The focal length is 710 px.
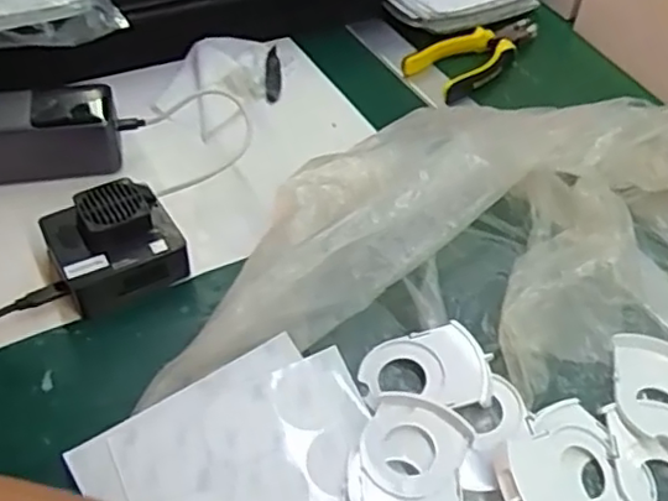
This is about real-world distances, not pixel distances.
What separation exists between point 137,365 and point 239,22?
35.1 centimetres

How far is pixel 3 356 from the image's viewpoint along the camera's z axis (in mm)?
441

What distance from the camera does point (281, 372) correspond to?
0.43m

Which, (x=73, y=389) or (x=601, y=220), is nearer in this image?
(x=73, y=389)

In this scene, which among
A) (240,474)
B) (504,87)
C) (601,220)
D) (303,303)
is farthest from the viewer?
(504,87)

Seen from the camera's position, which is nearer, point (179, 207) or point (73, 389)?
point (73, 389)

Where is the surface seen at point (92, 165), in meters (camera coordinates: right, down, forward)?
(-0.183, -0.065, 0.545)

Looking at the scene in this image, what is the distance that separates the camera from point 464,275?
49.9 cm

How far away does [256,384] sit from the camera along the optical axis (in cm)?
42.2

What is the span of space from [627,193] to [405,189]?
0.20 meters

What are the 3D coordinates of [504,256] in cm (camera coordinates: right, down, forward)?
(12.5, 0.5, 52.0)

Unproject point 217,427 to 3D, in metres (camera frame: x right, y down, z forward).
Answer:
(-0.066, 0.100, 0.404)

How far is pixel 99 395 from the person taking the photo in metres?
0.42

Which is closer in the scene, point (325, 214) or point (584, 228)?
point (325, 214)

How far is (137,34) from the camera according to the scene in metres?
0.61

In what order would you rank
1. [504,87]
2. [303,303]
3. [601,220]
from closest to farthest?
1. [303,303]
2. [601,220]
3. [504,87]

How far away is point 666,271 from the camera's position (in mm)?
508

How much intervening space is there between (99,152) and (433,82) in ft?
1.05

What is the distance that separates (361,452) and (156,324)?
15.8cm

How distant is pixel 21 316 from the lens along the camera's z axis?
452 millimetres

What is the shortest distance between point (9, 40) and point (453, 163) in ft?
1.10

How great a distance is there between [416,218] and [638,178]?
0.19 metres

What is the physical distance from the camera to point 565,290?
47.0 centimetres
